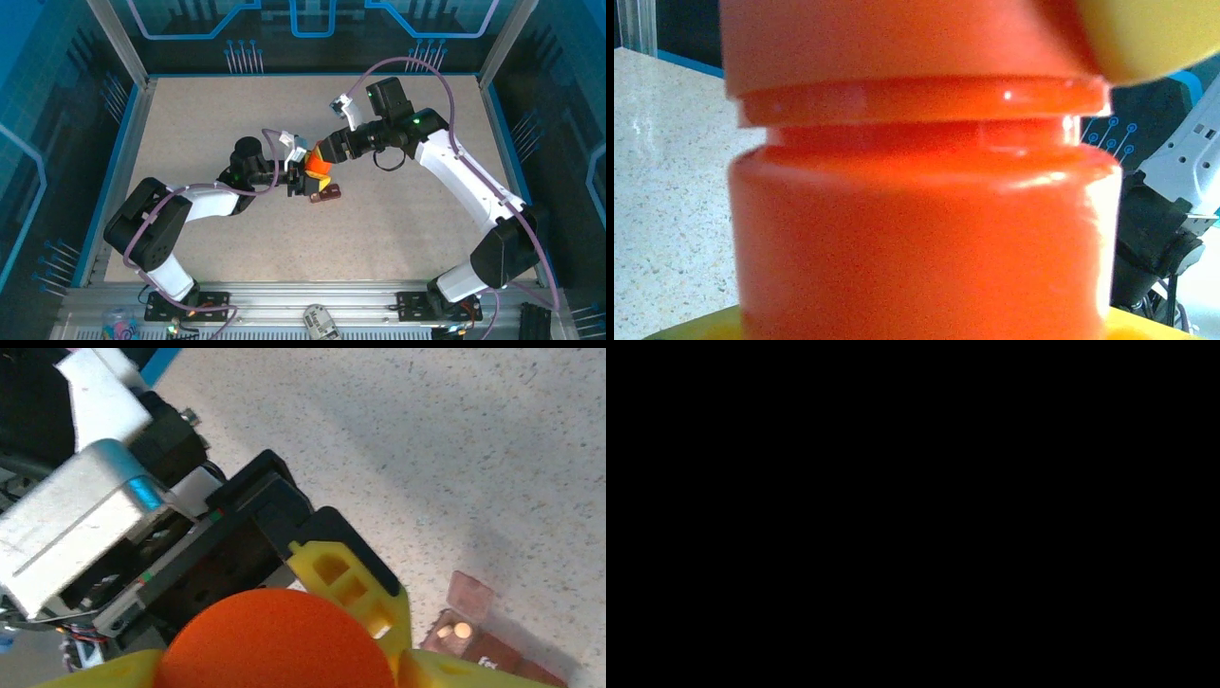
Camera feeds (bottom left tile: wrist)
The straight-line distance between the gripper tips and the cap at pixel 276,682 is 0.6 in.
